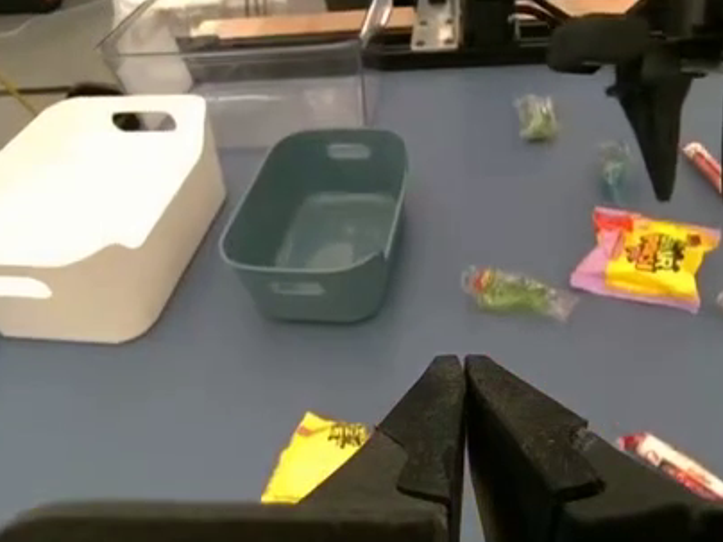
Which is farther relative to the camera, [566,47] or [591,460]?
[566,47]

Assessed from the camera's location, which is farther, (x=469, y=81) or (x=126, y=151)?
(x=469, y=81)

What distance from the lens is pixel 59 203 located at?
1.597ft

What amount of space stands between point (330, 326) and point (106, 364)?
0.148m

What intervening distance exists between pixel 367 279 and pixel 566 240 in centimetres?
15.5

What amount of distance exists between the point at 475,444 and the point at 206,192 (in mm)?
408

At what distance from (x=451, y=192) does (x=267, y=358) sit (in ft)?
0.664

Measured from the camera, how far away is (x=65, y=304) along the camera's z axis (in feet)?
1.230

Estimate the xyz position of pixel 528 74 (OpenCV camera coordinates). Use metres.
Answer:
(0.173, -0.203, 0.591)

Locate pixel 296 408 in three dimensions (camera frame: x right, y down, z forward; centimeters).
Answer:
(-3.8, 8.1, 34.1)

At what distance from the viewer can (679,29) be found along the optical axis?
1.007ft

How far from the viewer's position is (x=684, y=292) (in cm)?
34.0

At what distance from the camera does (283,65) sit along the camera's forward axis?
497 millimetres

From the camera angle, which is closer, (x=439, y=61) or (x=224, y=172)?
(x=224, y=172)

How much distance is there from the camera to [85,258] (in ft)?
1.146

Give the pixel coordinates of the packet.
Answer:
[655,253]

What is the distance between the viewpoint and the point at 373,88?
55.6 cm

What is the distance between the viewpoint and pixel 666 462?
27.3cm
